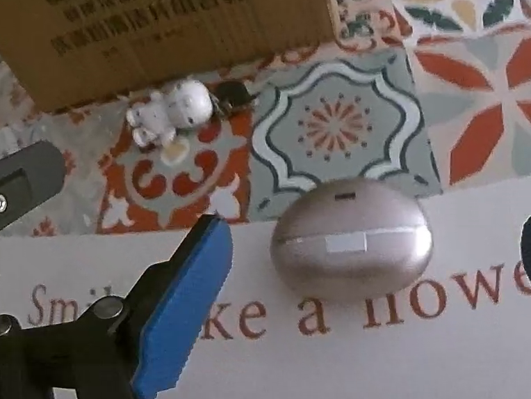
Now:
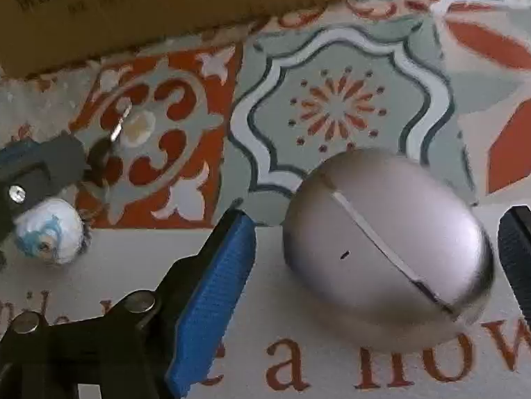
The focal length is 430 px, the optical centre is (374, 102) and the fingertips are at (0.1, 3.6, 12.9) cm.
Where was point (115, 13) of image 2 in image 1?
[143, 55]
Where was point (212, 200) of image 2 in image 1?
[245, 202]
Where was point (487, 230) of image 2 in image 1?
[432, 219]
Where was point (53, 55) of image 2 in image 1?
[85, 91]
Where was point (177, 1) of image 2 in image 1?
[197, 44]
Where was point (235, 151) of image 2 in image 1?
[259, 163]
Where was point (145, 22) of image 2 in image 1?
[168, 62]
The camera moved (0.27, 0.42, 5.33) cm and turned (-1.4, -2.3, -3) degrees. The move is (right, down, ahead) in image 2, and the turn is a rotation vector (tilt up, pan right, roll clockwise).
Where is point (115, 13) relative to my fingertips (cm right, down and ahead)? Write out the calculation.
In image 1: (143, 55)
Lens distortion: too large to triangulate
Depth by eye ≈ 18.9 cm
Right of the camera ≈ -13.4 cm
Down from the camera ≈ -4.6 cm
Offset = (right, down, depth) − fingertips = (-13.4, -4.6, 18.9) − (0.1, 3.6, 12.9) = (-13.5, -8.2, 6.0) cm
Would the fingertips close on that exact spot? no
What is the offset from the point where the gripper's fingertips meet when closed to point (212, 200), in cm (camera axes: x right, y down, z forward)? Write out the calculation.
In image 1: (245, 202)
Lens distortion: large, but it has little effect on this depth
Corrected for the turn = (245, 202) rotated by (1.4, 2.3, 3) degrees = (260, 184)
Disparity in x = 260 − 212 = 48 px
Pixels from centre = 260 − 374 = -114 px
Depth = (focal length × move right − pixels from centre × move ahead) ÷ disparity = (430 × 0.27 − (-114) × 5.33) ÷ 48 = (116.1 − (-607.62)) ÷ 48 = 723.72 ÷ 48 = 15.1 cm
Right of the camera ≈ -6.1 cm
Down from the camera ≈ 3.7 cm
Offset = (right, down, depth) − fingertips = (-6.1, 3.7, 15.1) − (0.1, 3.6, 12.9) = (-6.2, 0.1, 2.2) cm
Would the fingertips close on that exact spot? no
